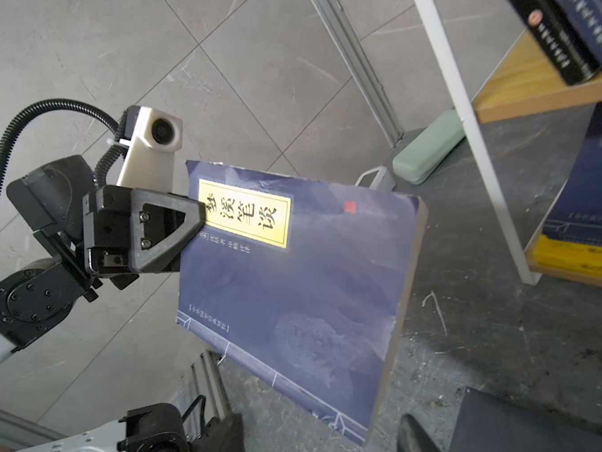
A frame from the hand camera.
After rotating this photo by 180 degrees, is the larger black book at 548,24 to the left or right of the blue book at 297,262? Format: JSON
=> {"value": "left"}
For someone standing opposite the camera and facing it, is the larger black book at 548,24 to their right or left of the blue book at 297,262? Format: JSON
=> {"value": "left"}
